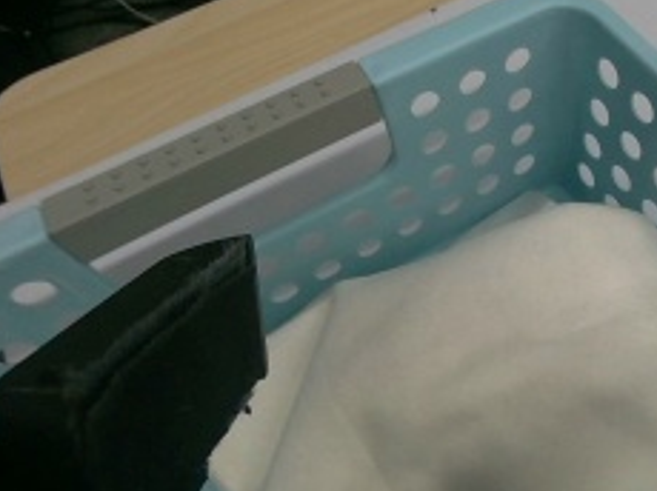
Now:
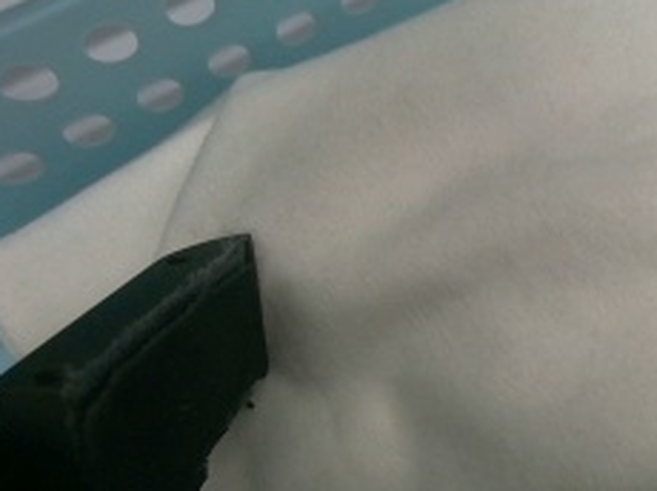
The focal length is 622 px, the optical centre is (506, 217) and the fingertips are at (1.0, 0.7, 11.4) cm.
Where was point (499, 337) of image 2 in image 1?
[502, 445]
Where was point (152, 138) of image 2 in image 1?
[277, 321]
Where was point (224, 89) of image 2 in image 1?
[326, 288]
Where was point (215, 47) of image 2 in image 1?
[321, 262]
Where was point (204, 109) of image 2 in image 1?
[310, 301]
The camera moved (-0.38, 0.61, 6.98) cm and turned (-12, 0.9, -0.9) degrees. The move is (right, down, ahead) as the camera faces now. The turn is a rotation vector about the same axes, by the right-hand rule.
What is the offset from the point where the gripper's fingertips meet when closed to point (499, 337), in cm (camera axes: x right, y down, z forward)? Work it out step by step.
Same point in image 1: (502, 445)
Lens distortion: small
Without the rotation = (502, 445) rotated by (12, -0.9, 0.9) degrees = (490, 306)
Disparity in y = 306 − 337 = -31 px
Pixels from centre = 306 − 217 = 89 px
Depth = (focal length × move down − pixels from centre × move ahead) / disparity = (622 × 0.61 − 89 × 6.98) / (-31) = (379.42 − 621.22) / (-31) = -241.8 / (-31) = 7.8 cm
Right of the camera = (x − centre x) × depth / focal length = (499 − 506) × 7.8 / 622 = -0.1 cm
Down from the camera = (y − centre y) × depth / focal length = (337 − 217) × 7.8 / 622 = 1.5 cm
From the fingertips = (right, down, depth) − fingertips = (-0.1, 1.5, 7.8) − (1.0, 0.7, 11.4) = (-1.1, 0.8, -3.6) cm
If I closed now, would that point be between the fingertips? maybe
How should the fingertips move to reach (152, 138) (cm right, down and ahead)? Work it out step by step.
Same point in image 1: (277, 321)
Lens distortion: small
Without the rotation = (277, 321) rotated by (12, -0.9, 0.9) degrees = (268, 186)
Disparity in x = 268 − 152 = 116 px
Pixels from centre = 268 − 506 = -238 px
Depth = (focal length × move right − pixels from centre × move ahead) / disparity = (622 × (-0.38) − (-238) × 6.98) / 116 = (-236.36 − (-1661.24)) / 116 = 1424.88 / 116 = 12.3 cm
Right of the camera = (x − centre x) × depth / focal length = (152 − 506) × 12.3 / 622 = -7.0 cm
Down from the camera = (y − centre y) × depth / focal length = (138 − 217) × 12.3 / 622 = -1.6 cm
From the fingertips = (right, down, depth) − fingertips = (-7.0, -1.6, 12.3) − (1.0, 0.7, 11.4) = (-8.0, -2.3, 0.9) cm
If I closed now, would that point be between the fingertips? no
